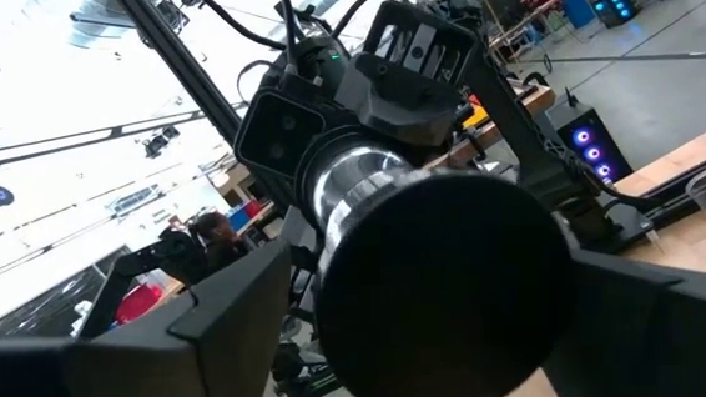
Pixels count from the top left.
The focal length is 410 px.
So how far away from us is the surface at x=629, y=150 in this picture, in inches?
Somewhere near 110.0 inches.
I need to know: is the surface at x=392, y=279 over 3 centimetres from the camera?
Yes.
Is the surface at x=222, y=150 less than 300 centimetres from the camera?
No.
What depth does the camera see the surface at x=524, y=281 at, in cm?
That's 7.2 centimetres.
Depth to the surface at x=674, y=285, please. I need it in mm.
Around 61 millimetres.
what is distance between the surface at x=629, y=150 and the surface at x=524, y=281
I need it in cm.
roughly 334.6 centimetres
